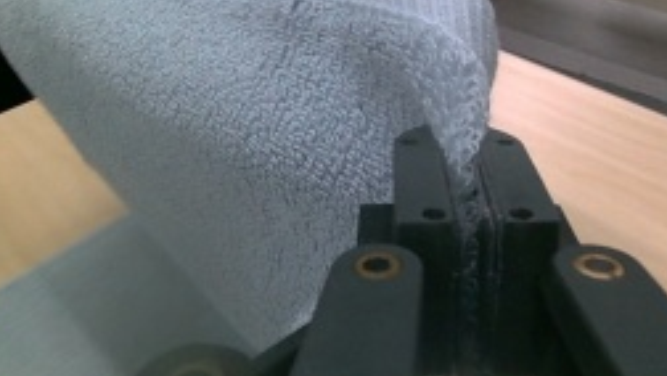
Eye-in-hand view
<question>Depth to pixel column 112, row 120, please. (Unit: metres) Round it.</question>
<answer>0.20m.</answer>
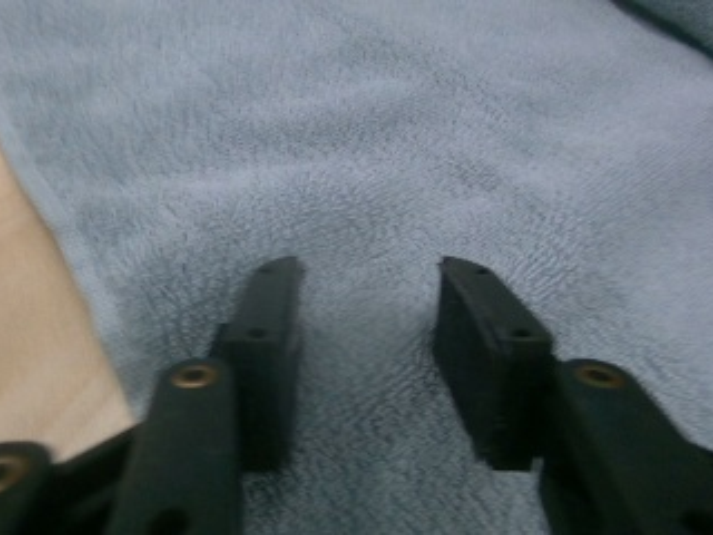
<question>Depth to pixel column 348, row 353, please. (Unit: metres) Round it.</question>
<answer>0.10m.</answer>
